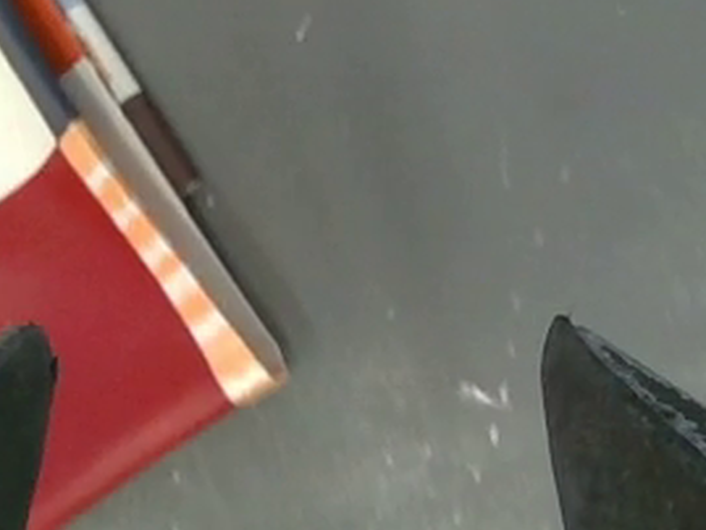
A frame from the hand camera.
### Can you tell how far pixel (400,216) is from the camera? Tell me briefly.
10.6 in, roughly.

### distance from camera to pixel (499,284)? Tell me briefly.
About 10.5 in from the camera.

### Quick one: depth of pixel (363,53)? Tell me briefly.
10.5 in from the camera.

